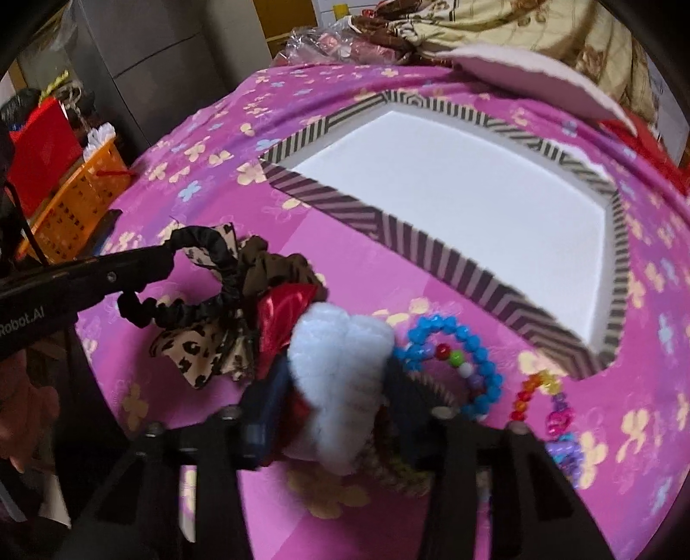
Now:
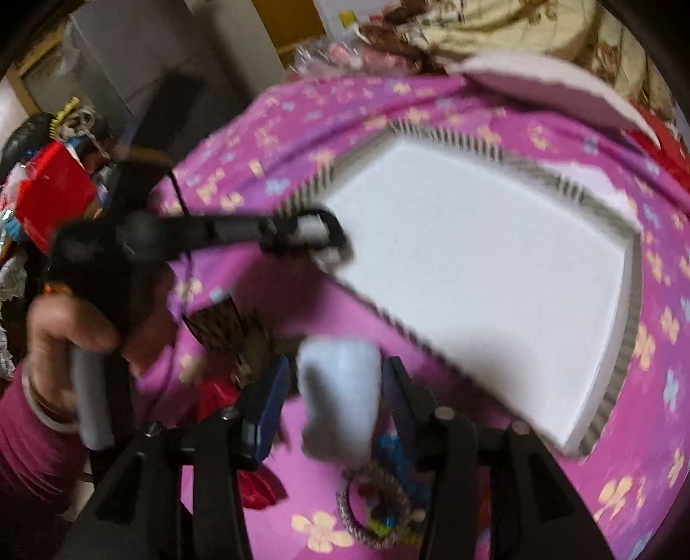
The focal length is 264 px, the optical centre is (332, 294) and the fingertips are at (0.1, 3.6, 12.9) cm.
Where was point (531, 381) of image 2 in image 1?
[536, 301]
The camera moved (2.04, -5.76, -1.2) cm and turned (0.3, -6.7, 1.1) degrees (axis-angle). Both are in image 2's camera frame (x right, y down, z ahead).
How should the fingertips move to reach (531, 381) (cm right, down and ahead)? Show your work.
Same point in image 1: (536, 301)
Lens distortion: too large to triangulate
Depth: about 14.0 cm
Right of the camera: about 14.0 cm
Down from the camera: about 6.1 cm
Offset = (right, down, depth) - fingertips = (14.0, 6.1, 14.0) - (0.1, 3.6, 12.9) = (13.9, 2.5, 1.1) cm
Between the fingers? no
